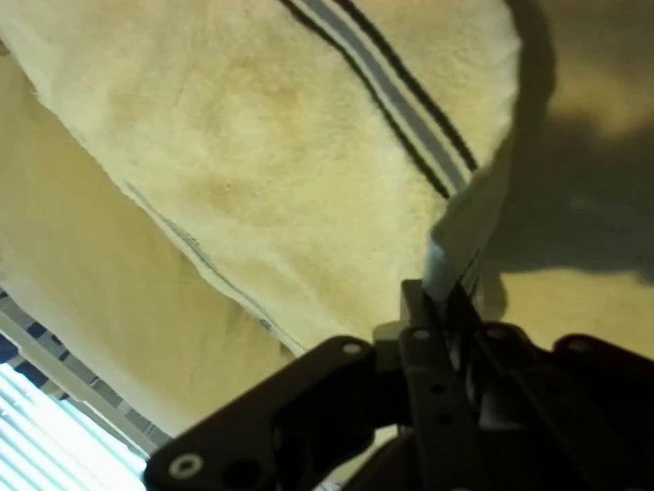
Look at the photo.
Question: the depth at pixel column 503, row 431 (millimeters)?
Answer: 94 millimeters from the camera.

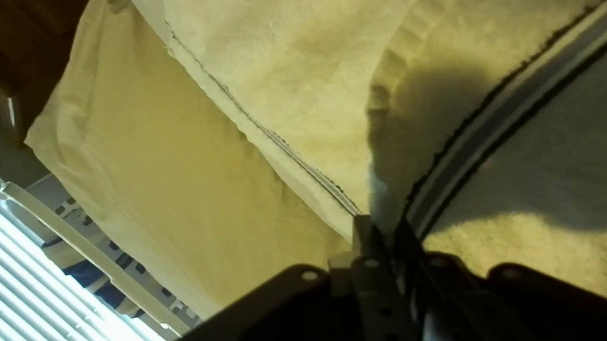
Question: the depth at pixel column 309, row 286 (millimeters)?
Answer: 112 millimeters from the camera.

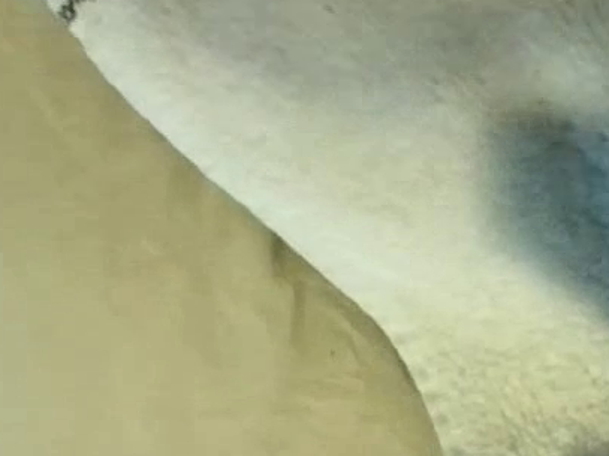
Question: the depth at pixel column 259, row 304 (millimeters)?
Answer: 374 millimeters from the camera.

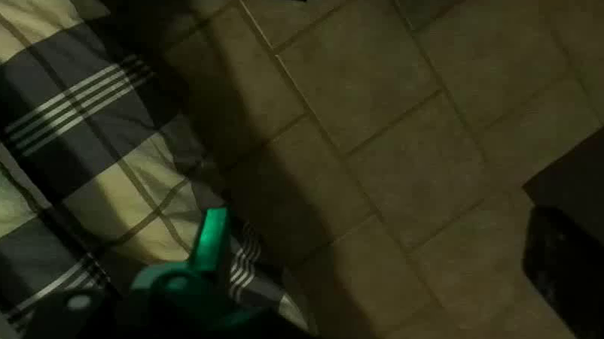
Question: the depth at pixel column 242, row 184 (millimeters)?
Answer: 1442 millimeters from the camera.

